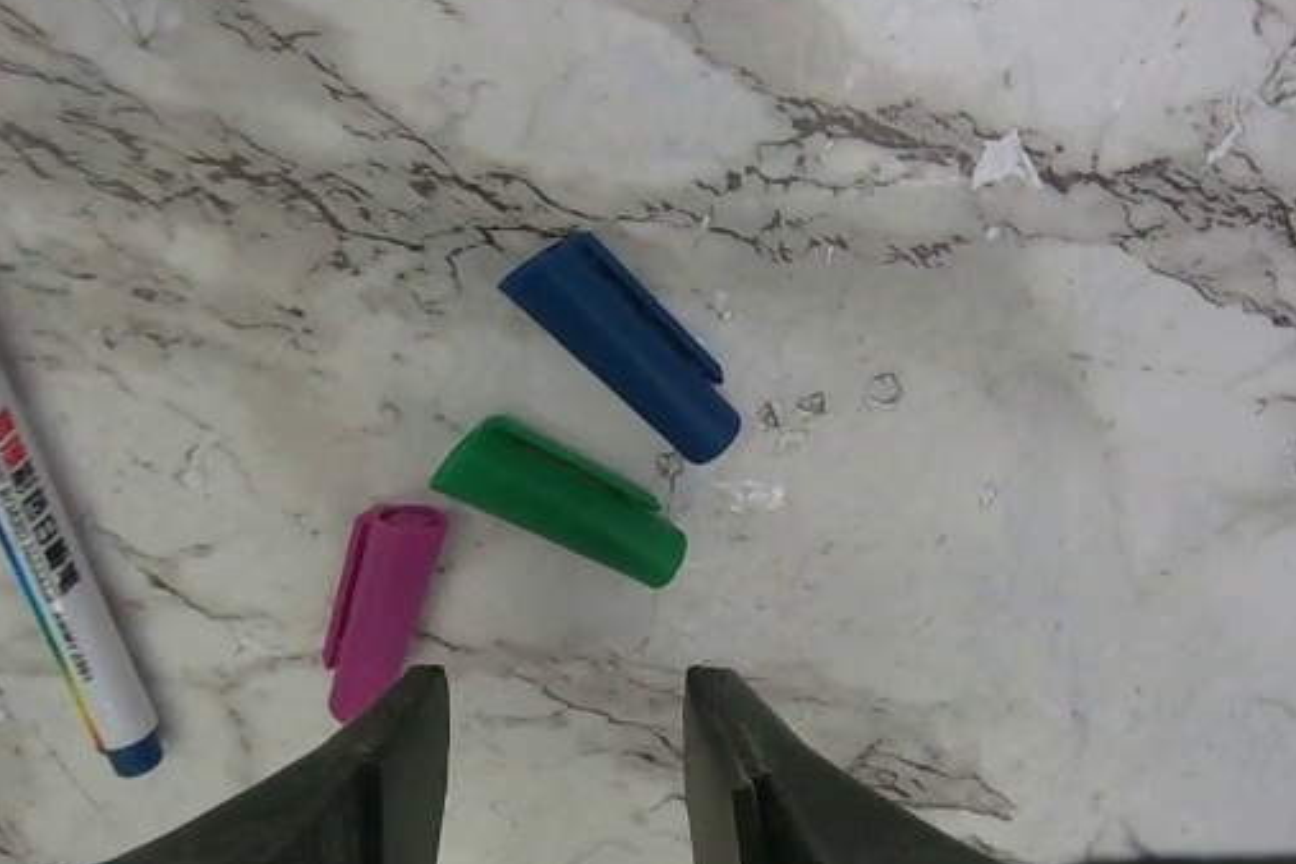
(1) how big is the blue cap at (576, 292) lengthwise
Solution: approximately 0.040 m
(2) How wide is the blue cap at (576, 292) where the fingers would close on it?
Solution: approximately 0.014 m
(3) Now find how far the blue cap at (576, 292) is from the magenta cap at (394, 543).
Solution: approximately 0.049 m
